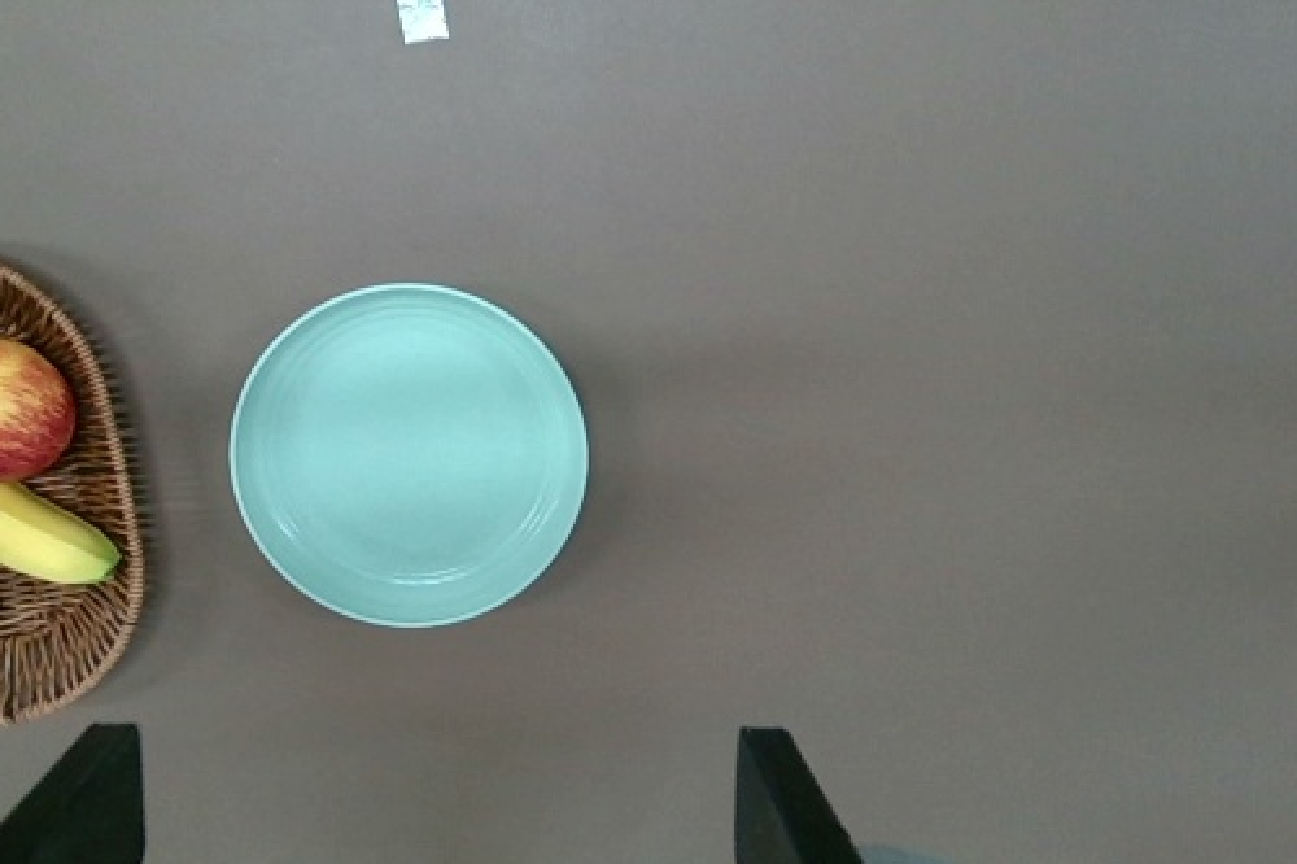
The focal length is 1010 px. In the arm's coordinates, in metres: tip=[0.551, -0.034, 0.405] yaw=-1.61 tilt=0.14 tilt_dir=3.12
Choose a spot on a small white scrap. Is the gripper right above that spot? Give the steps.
Small white scrap: pixel (421, 1)
Going straight down, the gripper lands at: (484, 318)
Offset right in the image: about -0.030 m
Offset up in the image: about 0.167 m
Image right, in the arm's axes = (cos(yaw), sin(yaw)) = (cos(-1.61), sin(-1.61)) = (-0.039, -0.999)
Image up, in the arm's axes = (-sin(yaw), cos(yaw)) = (0.999, -0.039)
Move = offset right * image right + offset up * image up = -0.030 * (-0.039, -0.999) + 0.167 * (0.999, -0.039) = (0.168, 0.023) m
Target = tip + move = (0.551, -0.034) + (0.168, 0.023) = (0.719, -0.011) m
Distance to move = sqrt(0.168^2 + 0.023^2) = 0.170 m
Lined up (within 0.02 m)? 0.170 >= 0.02, so no
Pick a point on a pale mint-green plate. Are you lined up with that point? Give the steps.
Pale mint-green plate: pixel (408, 424)
Going straight down, the gripper lands at: (484, 318)
Offset right in the image: about -0.046 m
Offset up in the image: about -0.063 m
Image right, in the arm's axes = (cos(yaw), sin(yaw)) = (cos(-1.61), sin(-1.61)) = (-0.039, -0.999)
Image up, in the arm's axes = (-sin(yaw), cos(yaw)) = (0.999, -0.039)
Move = offset right * image right + offset up * image up = -0.046 * (-0.039, -0.999) + (-0.063) * (0.999, -0.039) = (-0.061, 0.048) m
Target = tip + move = (0.551, -0.034) + (-0.061, 0.048) = (0.490, 0.014) m
Distance to move = sqrt((-0.061)^2 + 0.048^2) = 0.078 m
Lined up (within 0.02 m)? 0.078 >= 0.02, so no
